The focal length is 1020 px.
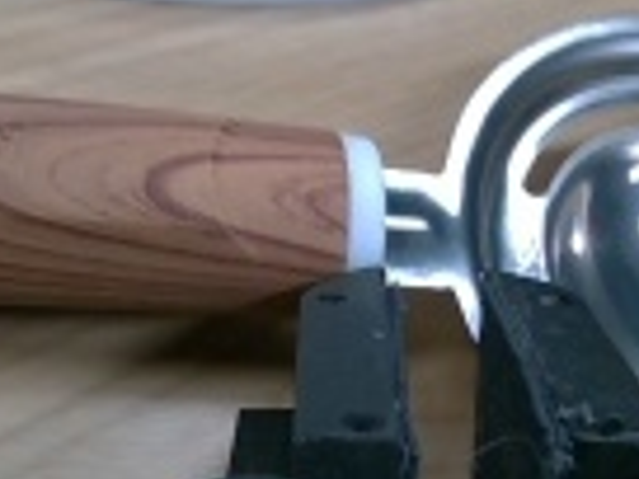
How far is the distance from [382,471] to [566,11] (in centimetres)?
11.5

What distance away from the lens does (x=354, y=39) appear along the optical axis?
0.146 m

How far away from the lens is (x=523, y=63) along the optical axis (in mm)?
122

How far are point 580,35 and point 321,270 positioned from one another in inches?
2.07

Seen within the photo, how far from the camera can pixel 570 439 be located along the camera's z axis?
6.5 cm

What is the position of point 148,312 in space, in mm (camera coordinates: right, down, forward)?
(-19, 8, 113)

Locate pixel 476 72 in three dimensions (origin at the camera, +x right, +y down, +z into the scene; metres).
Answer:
(0.023, -0.024, 0.149)

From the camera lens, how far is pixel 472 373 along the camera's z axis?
0.364 ft

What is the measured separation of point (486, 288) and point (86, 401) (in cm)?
4.3

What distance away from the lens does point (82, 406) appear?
10.5 cm

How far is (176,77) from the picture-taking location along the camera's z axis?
0.438 ft

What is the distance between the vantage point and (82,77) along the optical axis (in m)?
0.129

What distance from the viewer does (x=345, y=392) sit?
0.071m

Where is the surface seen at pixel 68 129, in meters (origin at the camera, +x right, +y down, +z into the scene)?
(-0.024, -0.010, 0.099)

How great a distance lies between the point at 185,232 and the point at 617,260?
4.4 cm

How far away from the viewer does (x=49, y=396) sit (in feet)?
0.343

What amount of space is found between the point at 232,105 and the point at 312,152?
0.130 feet
